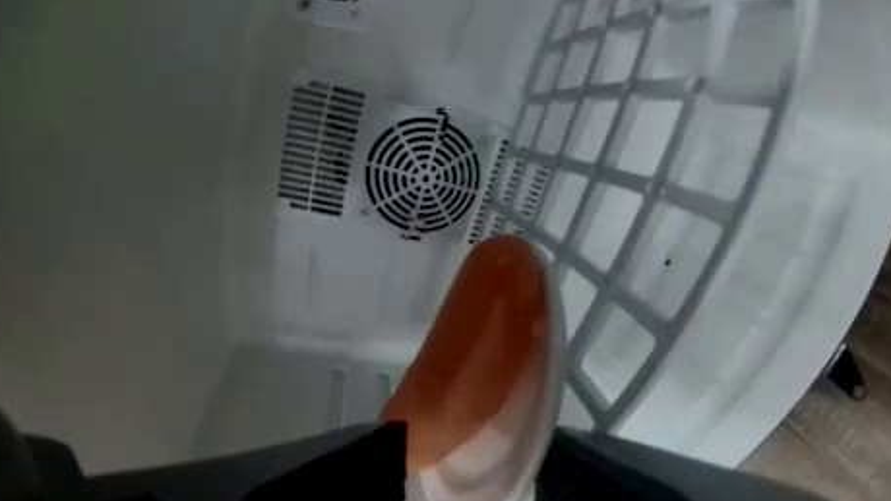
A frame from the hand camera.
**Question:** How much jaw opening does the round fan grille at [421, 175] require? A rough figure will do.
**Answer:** 3 in

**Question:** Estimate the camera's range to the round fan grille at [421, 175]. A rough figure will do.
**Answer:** 7 in

